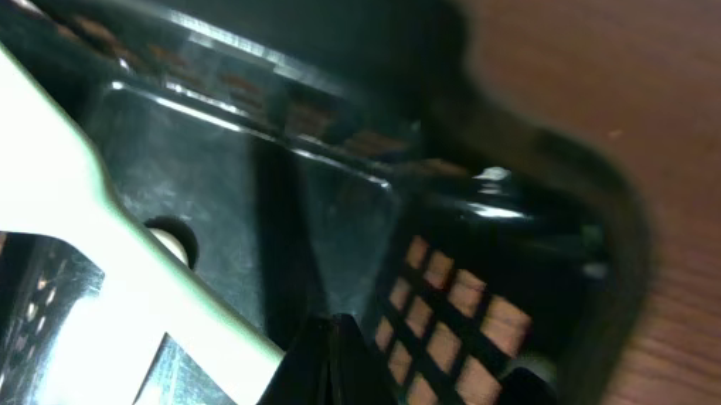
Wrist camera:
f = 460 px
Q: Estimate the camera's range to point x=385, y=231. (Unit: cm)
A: 15.0 cm
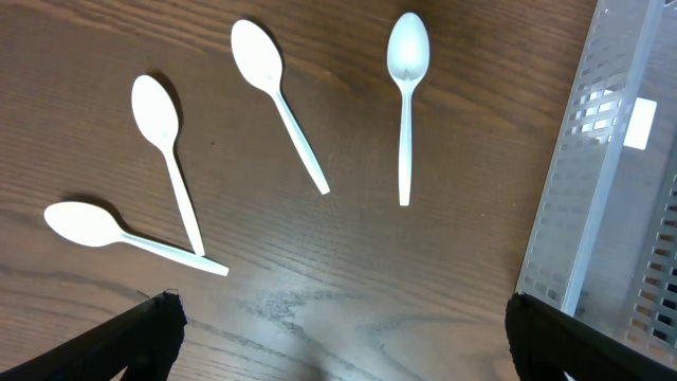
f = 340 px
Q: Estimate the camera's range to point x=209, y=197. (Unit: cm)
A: 31.8 cm
